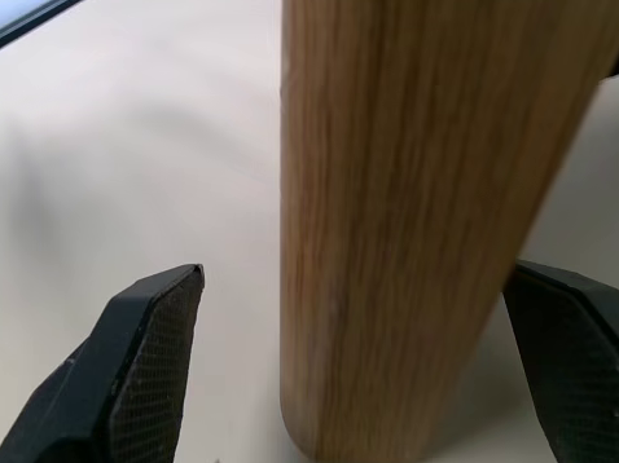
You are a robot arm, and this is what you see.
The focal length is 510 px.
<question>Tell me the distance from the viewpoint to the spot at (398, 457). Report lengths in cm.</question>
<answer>10 cm</answer>
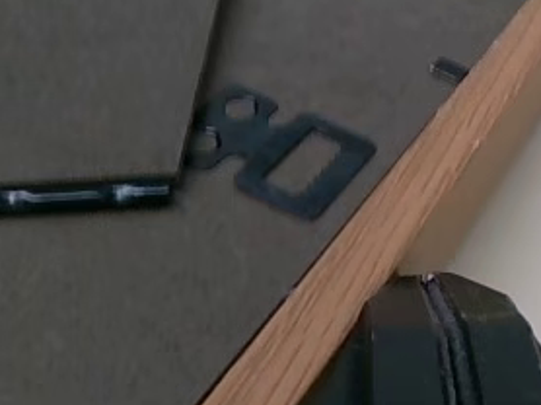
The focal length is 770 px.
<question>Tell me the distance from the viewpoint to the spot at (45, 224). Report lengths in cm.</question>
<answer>11 cm</answer>
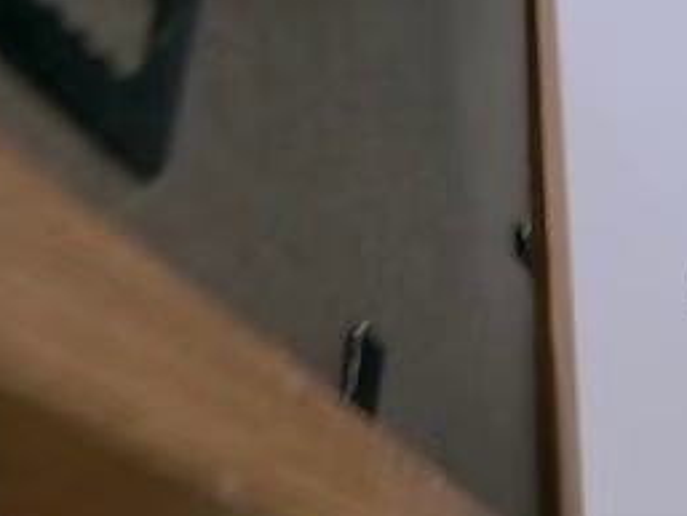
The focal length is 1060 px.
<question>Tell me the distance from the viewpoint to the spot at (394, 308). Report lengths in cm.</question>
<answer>11 cm</answer>
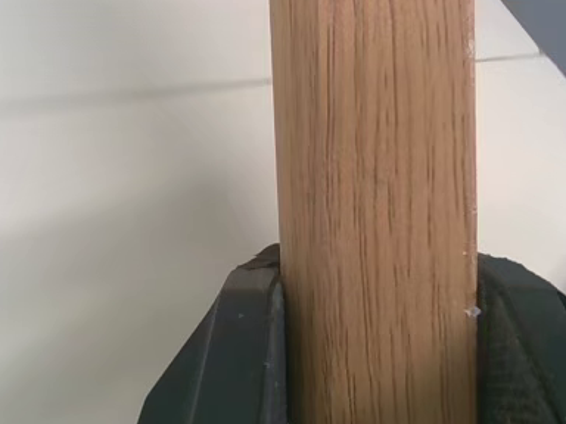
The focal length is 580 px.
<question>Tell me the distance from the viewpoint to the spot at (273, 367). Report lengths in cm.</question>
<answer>7 cm</answer>
